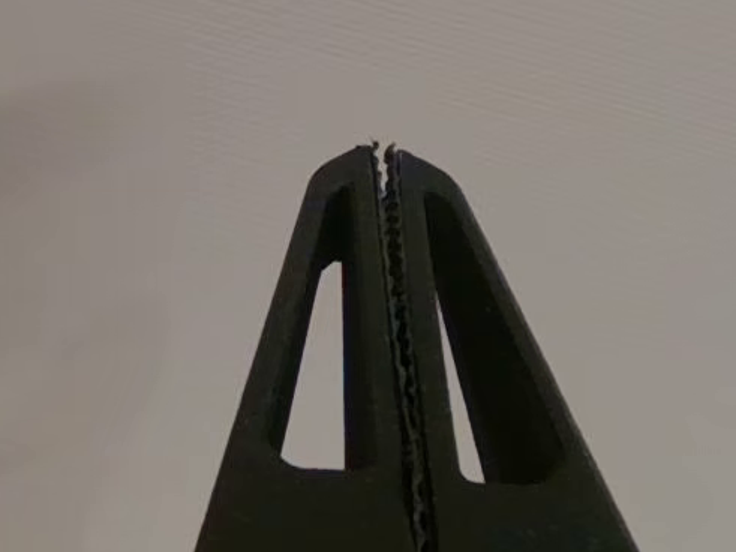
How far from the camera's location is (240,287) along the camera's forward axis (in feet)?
0.690

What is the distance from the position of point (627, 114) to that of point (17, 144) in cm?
11.8

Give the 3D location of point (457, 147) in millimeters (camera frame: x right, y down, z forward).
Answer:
(16, -24, 184)

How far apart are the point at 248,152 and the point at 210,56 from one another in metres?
0.022

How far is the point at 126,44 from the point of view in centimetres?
17.1

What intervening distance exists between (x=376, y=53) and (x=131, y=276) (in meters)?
0.077

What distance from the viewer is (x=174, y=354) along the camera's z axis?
0.225 metres

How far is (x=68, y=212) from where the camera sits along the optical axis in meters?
0.197

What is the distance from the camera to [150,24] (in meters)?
0.169

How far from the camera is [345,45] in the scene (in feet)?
0.559

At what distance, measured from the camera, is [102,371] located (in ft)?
0.754

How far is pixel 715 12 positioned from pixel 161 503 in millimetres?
186

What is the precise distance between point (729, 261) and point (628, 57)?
54 millimetres

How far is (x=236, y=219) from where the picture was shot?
0.648 feet

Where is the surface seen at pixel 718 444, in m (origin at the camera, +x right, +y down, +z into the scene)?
(0.082, 0.040, 0.238)

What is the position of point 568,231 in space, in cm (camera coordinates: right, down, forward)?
(3.9, -0.9, 19.7)

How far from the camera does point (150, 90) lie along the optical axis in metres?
0.178
